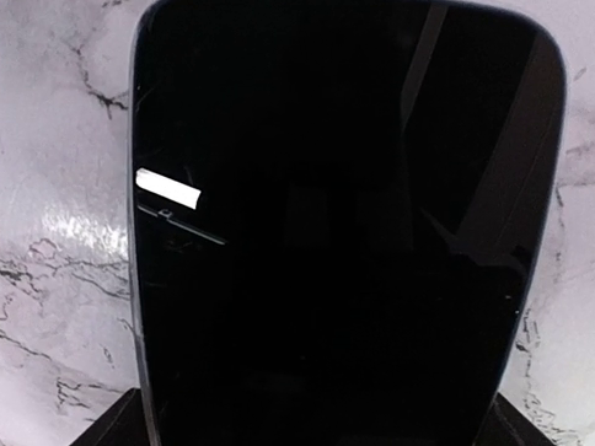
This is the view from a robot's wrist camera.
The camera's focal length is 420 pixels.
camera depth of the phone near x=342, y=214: 8 centimeters
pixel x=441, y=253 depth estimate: 9 centimeters
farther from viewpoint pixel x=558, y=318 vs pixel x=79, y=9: pixel x=558, y=318
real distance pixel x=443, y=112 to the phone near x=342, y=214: 3 centimeters
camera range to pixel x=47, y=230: 9 centimeters
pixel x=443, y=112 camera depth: 8 centimeters
